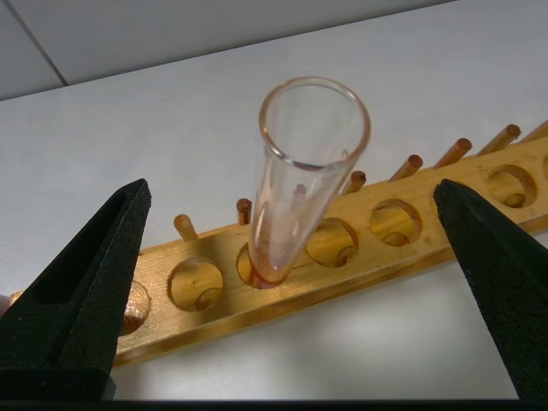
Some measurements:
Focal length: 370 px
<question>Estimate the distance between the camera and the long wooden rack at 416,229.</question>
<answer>I'd estimate 163 mm.</answer>
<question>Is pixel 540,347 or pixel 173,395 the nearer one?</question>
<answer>Pixel 540,347, by the look of it.</answer>
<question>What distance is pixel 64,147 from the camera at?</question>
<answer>Around 266 mm.</answer>
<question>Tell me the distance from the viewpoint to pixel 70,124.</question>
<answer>273 mm or so.</answer>
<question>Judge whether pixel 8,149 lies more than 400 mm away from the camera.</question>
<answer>No</answer>
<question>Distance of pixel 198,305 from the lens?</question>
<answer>Somewhere near 147 mm.</answer>
